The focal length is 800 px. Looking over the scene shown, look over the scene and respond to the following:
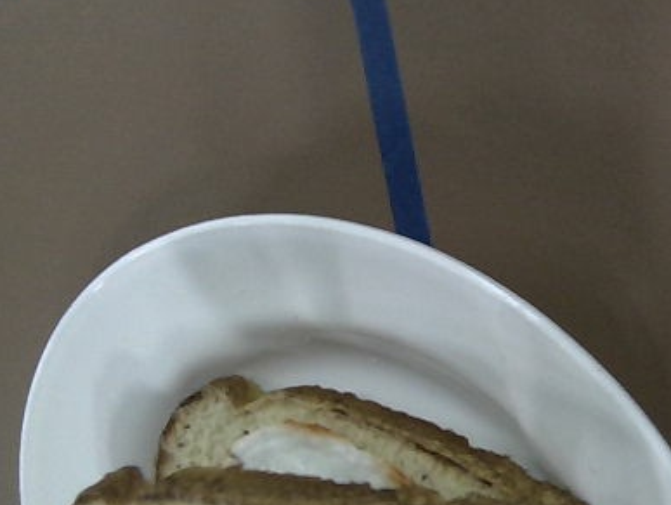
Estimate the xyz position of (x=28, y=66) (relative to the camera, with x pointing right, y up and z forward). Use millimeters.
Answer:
(-101, 61, 279)

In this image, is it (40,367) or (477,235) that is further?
(40,367)

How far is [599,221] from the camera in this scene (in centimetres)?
18.9

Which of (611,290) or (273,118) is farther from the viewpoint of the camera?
(273,118)

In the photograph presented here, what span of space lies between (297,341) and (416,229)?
45 millimetres

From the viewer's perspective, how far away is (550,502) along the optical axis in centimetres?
18.3

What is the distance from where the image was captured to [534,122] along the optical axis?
193 millimetres

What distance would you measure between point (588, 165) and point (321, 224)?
0.065 m

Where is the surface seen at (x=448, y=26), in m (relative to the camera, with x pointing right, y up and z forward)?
(0.028, 0.056, 0.200)

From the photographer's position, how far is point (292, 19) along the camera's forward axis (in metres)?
0.223

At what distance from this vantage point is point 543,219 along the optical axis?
0.643 feet

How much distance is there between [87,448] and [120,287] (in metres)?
0.062

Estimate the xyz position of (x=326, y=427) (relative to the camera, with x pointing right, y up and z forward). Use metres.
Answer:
(-0.002, -0.047, 0.216)

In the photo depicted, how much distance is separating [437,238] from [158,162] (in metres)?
0.097

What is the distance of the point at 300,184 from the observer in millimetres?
232

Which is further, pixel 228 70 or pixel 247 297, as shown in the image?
pixel 228 70

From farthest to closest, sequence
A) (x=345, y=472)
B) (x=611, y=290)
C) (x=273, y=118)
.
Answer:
(x=273, y=118) > (x=345, y=472) > (x=611, y=290)

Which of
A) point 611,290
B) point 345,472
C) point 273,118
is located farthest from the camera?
point 273,118

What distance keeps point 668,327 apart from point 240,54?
13.8cm

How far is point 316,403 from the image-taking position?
219mm

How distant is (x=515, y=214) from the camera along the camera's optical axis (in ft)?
0.654

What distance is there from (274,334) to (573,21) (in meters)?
0.111

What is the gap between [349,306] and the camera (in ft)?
0.667
